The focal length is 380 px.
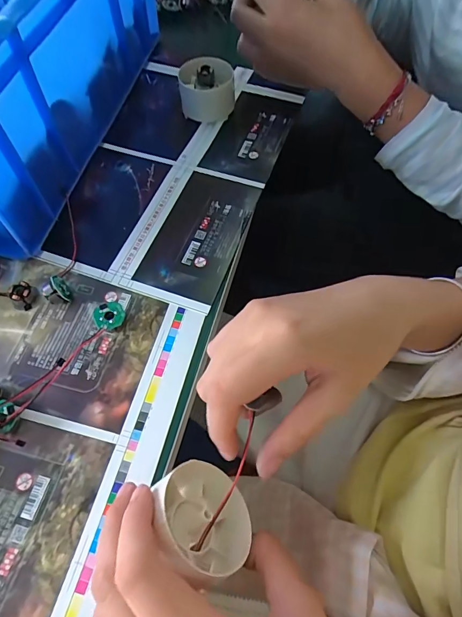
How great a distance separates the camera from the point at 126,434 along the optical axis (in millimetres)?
233

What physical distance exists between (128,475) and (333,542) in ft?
0.57

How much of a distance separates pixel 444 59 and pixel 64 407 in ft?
1.53

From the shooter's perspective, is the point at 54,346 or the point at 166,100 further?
the point at 166,100

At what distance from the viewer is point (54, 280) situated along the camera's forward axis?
0.883ft

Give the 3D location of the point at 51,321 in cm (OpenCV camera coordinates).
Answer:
(-12.7, 0.9, 27.0)

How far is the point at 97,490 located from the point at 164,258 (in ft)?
0.54

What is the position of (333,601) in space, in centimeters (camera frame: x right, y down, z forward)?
(7.3, 21.1, 27.3)

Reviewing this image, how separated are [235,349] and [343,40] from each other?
30.2cm

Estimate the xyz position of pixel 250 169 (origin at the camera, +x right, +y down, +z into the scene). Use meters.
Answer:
(0.017, -0.123, 0.338)

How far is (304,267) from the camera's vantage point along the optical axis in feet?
1.97

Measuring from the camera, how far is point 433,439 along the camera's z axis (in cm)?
31.7

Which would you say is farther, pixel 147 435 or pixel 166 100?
pixel 166 100

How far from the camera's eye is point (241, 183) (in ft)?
1.09

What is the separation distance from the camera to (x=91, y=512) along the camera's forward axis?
213 millimetres

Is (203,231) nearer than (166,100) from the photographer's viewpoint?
Yes

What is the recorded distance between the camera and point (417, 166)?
1.189 ft

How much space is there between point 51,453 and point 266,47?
0.37m

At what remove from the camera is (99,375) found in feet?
0.83

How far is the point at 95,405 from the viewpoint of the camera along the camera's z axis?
24.1 centimetres

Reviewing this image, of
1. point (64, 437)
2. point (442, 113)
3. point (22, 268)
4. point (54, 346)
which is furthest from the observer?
point (442, 113)

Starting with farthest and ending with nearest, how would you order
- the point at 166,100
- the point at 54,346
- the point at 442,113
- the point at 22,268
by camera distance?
the point at 166,100 > the point at 442,113 > the point at 22,268 > the point at 54,346

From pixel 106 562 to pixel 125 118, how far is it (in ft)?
1.24
